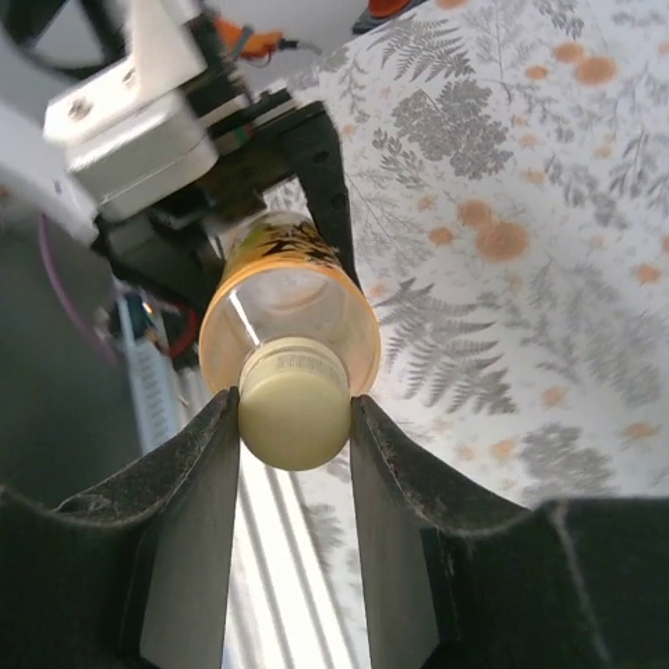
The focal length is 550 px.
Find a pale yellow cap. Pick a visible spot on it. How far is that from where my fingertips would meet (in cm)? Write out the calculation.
Where the fingertips would meet: at (295, 403), depth ≈ 14.9 cm
Pale yellow cap: at (294, 383), depth ≈ 13.9 cm
Forward = object depth - fingertip depth = 13.9 - 14.9 = -1.0 cm
Right of the fingertips ≈ 0.0 cm
Down from the fingertips ≈ -0.6 cm
Distance = sqrt(forward^2 + right^2 + down^2) = sqrt((-1.0)^2 + 0.0^2 + (-0.6)^2) = 1.2 cm
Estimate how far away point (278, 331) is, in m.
0.178
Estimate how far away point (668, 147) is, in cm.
49.2
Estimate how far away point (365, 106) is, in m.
0.638
